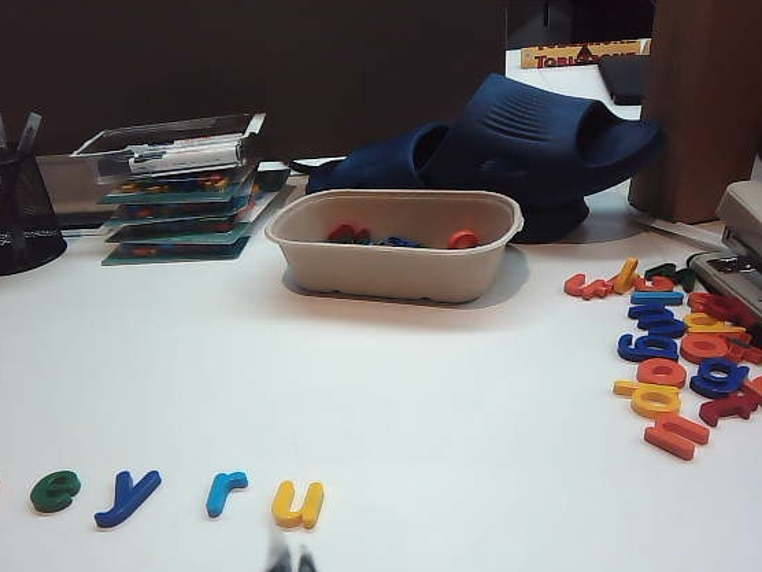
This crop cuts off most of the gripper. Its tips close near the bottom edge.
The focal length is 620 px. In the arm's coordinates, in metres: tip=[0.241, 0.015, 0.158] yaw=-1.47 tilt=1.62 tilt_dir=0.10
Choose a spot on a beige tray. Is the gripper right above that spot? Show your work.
Beige tray: at (439, 273)
Where the gripper would land: below the image
Gap right in the image ≈ 0.052 m
Gap up in the image ≈ 0.326 m
Image right, in the arm's axes = (cos(yaw), sin(yaw)) = (cos(-1.47), sin(-1.47)) = (0.101, -0.995)
Image up, in the arm's axes = (-sin(yaw), cos(yaw)) = (0.995, 0.101)
Move = gap right × image right + gap up × image up = 0.052 × (0.101, -0.995) + 0.326 × (0.995, 0.101) = (0.330, -0.019) m
Target = tip + move = (0.241, 0.015) + (0.330, -0.019) = (0.571, -0.004) m
Distance to move = √(0.330² + (-0.019)²) = 0.331 m
Lined up (within 0.02 m)? 0.331 ≥ 0.02, so no
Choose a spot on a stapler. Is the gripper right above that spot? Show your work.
Stapler: at (746, 273)
Where the gripper would land: below the image
Gap right in the image ≈ 0.256 m
Gap up in the image ≈ 0.325 m
Image right, in the arm's axes = (cos(yaw), sin(yaw)) = (cos(-1.47), sin(-1.47)) = (0.101, -0.995)
Image up, in the arm's axes = (-sin(yaw), cos(yaw)) = (0.995, 0.101)
Move = gap right × image right + gap up × image up = 0.256 × (0.101, -0.995) + 0.325 × (0.995, 0.101) = (0.349, -0.222) m
Target = tip + move = (0.241, 0.015) + (0.349, -0.222) = (0.590, -0.207) m
Distance to move = √(0.349² + (-0.222)²) = 0.414 m
Lined up (within 0.02 m)? 0.414 ≥ 0.02, so no
